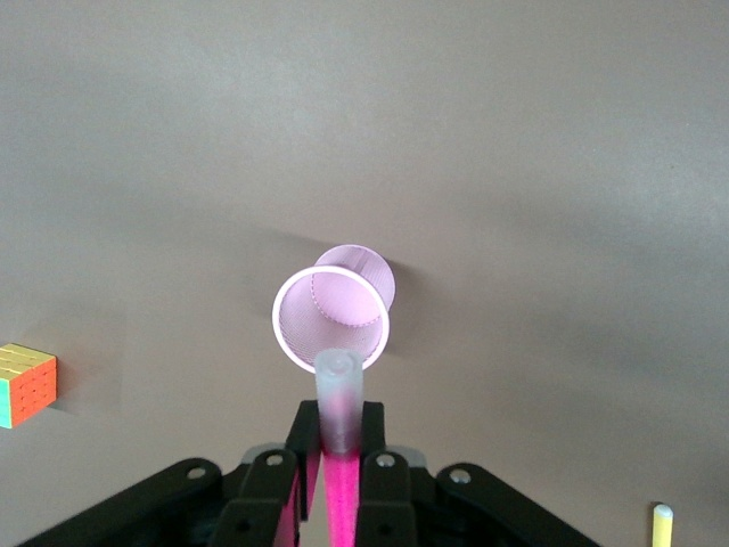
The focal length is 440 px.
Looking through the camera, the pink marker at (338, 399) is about 14.0cm away.
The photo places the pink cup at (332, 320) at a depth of 42.9cm.
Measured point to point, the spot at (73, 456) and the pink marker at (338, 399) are 56.3cm apart.
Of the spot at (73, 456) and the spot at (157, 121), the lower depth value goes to the spot at (157, 121).
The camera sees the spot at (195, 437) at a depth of 50.3cm.
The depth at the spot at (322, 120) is 38.5cm.
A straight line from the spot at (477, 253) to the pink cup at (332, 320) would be 15.1cm long.
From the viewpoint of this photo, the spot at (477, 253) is 39.7cm away.
